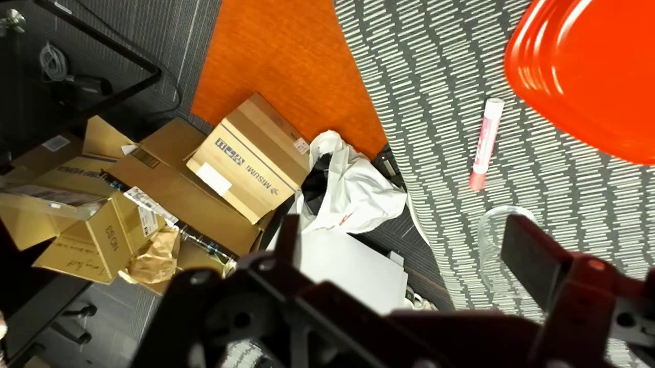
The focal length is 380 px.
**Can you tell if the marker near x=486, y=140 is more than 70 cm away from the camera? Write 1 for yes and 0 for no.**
0

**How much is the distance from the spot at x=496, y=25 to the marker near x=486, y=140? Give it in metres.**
0.124 m.

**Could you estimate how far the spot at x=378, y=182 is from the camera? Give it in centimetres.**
119.6 cm.

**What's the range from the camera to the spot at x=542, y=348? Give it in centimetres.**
7.4 cm.

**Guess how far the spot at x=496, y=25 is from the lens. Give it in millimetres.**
385 mm.

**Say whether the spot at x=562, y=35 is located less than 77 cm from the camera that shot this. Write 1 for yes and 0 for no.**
1

